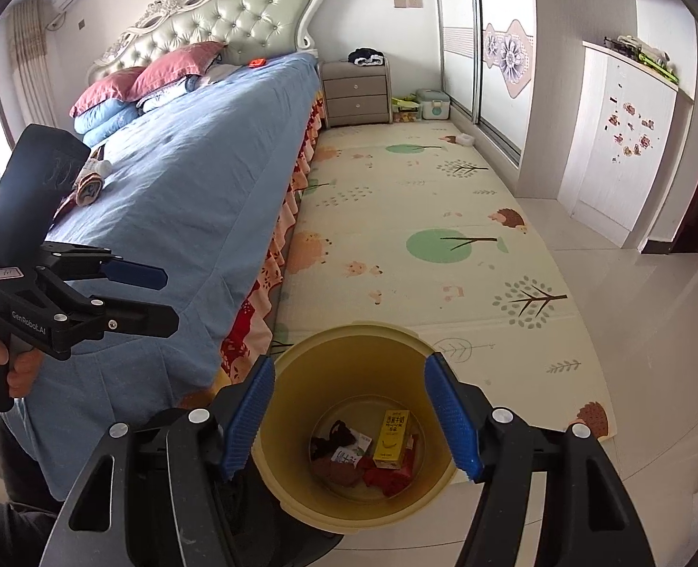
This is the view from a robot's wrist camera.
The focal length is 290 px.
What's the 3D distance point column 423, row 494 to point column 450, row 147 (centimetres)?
About 152.3cm apart.

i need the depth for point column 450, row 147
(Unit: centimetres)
It's roughly 135.9cm from the lens.

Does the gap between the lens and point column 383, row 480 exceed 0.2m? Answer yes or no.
yes

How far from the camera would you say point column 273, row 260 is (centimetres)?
It's about 69.5cm away.

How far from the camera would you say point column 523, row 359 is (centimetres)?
60.5cm.

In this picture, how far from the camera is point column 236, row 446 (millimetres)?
Point column 236, row 446 sits about 71mm away.

